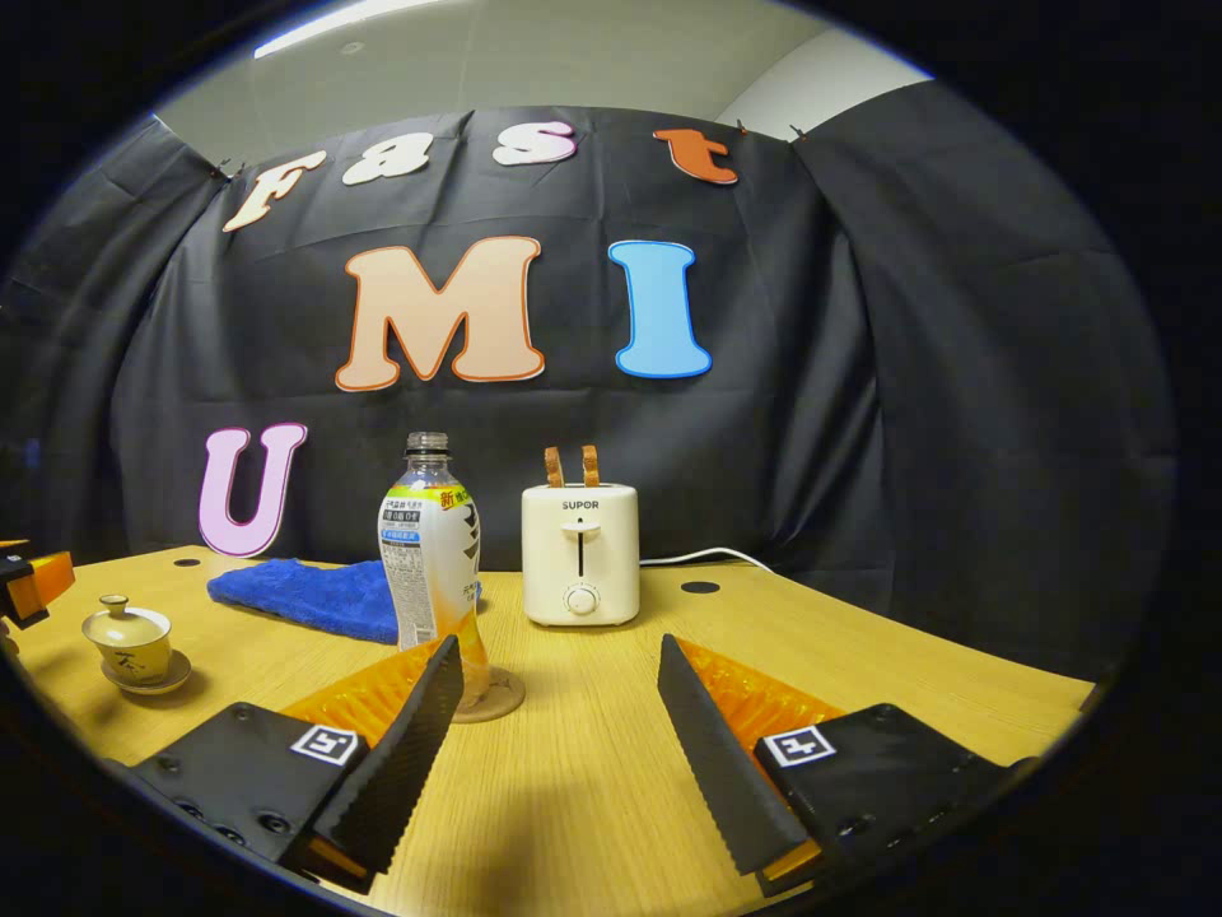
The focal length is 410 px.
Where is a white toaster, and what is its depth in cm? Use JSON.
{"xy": [578, 520], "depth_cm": 41.7}
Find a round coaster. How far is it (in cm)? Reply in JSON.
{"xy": [504, 692], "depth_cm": 27.5}
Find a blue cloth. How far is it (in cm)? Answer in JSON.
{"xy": [335, 600], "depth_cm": 40.0}
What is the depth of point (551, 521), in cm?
42.2
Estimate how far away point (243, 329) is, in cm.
66.6
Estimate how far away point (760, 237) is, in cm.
67.4
